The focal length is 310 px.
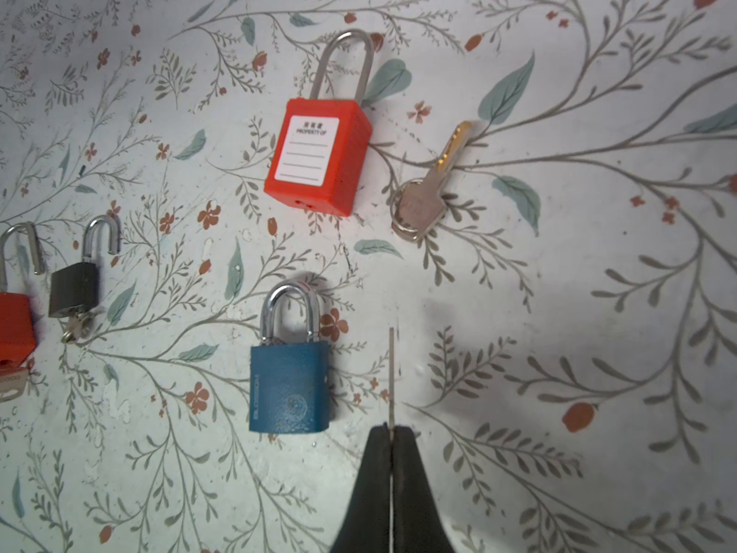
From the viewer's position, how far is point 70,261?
24.2 centimetres

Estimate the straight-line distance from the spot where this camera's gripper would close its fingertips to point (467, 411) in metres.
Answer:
0.039

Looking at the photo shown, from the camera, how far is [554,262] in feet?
0.368

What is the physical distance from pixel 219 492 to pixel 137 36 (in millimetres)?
309

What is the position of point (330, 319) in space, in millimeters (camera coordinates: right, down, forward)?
(-17, 19, 149)

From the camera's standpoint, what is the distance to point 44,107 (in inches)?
11.57

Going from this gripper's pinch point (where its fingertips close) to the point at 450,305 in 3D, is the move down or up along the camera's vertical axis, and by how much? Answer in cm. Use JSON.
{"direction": "up", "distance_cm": 3.7}

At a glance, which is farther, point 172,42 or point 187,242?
point 172,42

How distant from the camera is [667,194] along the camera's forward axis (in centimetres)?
10.0

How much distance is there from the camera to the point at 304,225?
163 millimetres

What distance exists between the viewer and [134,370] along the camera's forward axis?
0.198 metres

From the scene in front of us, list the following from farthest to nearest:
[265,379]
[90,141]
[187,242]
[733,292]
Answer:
[90,141] → [187,242] → [265,379] → [733,292]

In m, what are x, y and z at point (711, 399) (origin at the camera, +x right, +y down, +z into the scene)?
(0.107, 0.036, 0.089)

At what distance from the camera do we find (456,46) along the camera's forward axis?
0.461ft

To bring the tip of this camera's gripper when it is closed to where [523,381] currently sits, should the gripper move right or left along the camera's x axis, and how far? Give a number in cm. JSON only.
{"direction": "right", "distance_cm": 5.1}

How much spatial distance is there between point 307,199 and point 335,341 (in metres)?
0.062

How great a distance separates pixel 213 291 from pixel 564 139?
18.6 centimetres

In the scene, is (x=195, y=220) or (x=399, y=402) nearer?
(x=399, y=402)

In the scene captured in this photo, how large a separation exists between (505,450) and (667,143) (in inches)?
4.71

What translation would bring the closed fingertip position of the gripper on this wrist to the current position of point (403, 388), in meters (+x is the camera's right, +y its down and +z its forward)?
(0.008, -0.004, 0.035)

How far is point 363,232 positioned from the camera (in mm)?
148

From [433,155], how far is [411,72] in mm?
44

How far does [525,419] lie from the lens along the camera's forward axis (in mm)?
110

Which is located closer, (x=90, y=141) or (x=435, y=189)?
(x=435, y=189)

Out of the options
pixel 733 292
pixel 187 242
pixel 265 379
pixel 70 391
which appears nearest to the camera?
pixel 733 292

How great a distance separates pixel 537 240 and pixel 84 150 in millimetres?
329

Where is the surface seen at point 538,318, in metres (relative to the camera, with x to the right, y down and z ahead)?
(0.064, 0.015, 0.112)
